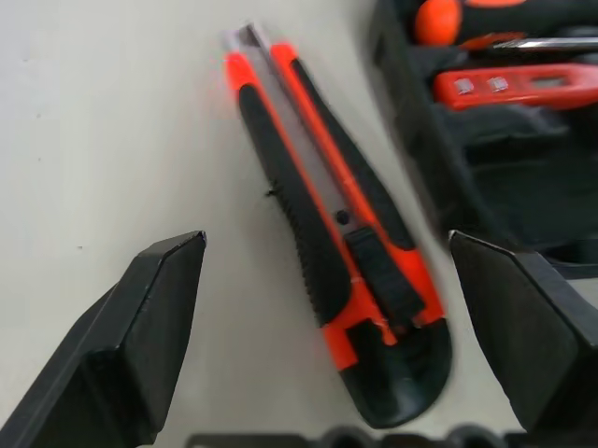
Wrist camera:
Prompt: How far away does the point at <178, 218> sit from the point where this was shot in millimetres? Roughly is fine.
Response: I'd estimate 126 millimeters.

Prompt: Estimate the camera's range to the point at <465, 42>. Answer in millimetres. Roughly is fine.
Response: Roughly 153 millimeters from the viewpoint.

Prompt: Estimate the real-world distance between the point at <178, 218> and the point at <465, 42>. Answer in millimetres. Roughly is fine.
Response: approx 136 millimeters

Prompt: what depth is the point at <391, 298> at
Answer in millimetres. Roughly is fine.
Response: About 114 millimeters from the camera.

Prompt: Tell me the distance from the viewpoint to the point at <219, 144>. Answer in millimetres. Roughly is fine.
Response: Maybe 139 millimeters.

